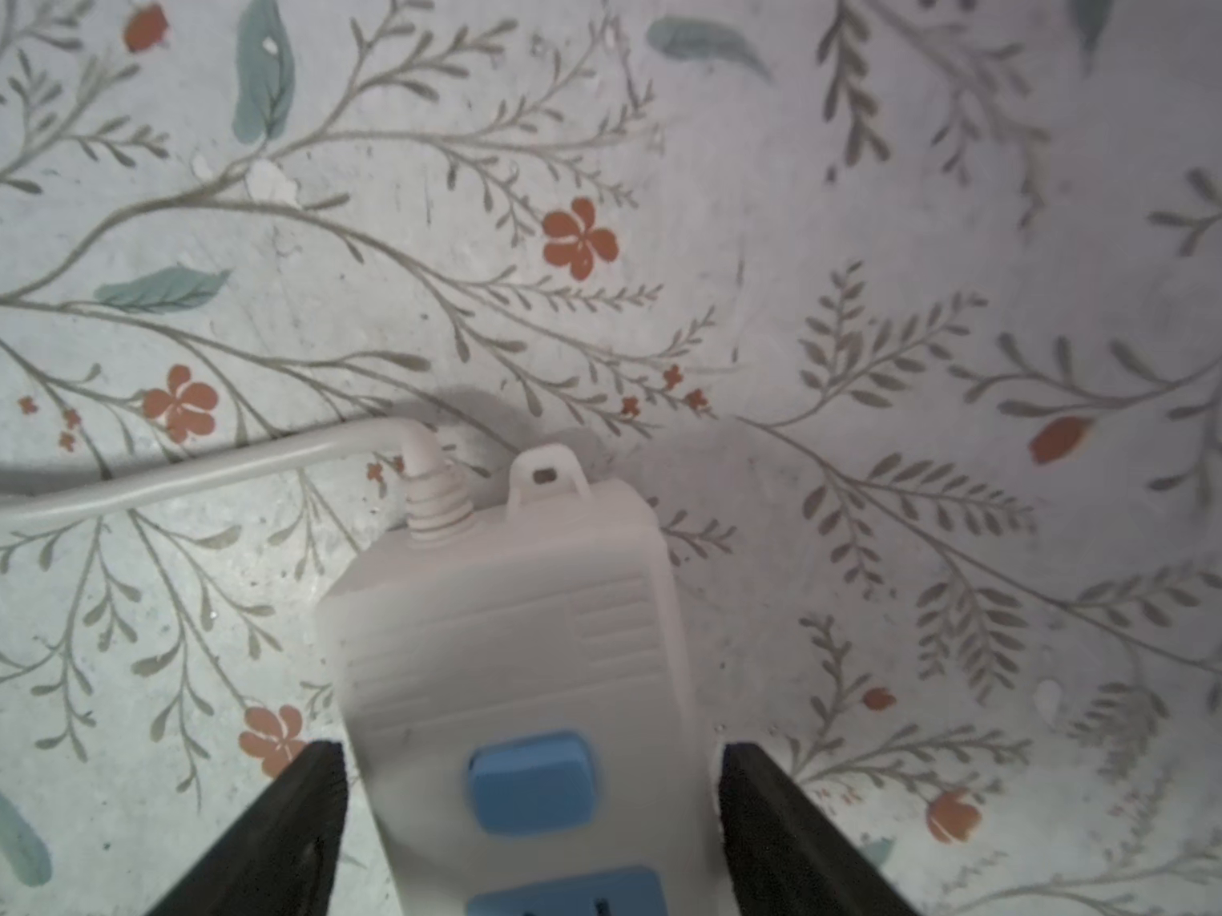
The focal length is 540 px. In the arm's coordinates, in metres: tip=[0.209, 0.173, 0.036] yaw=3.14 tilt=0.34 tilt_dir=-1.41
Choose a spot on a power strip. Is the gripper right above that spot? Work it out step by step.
Power strip: at (510, 648)
Where the gripper would land: (536, 777)
Offset right in the picture ≈ -0.003 m
Offset up in the picture ≈ 0.027 m
Picture right, in the arm's axes = (cos(yaw), sin(yaw)) = (cos(3.14), sin(3.14)) = (-1.000, 0.002)
Picture up, in the arm's axes = (-sin(yaw), cos(yaw)) = (-0.002, -1.000)
Move = offset right × picture right + offset up × picture up = -0.003 × (-1.000, 0.002) + 0.027 × (-0.002, -1.000) = (0.003, -0.027) m
New position = tip + move = (0.209, 0.173) + (0.003, -0.027) = (0.212, 0.146) m
Distance to move = √(0.003² + (-0.027)²) = 0.027 m
Lined up (within 0.02 m)? 0.027 ≥ 0.02, so no
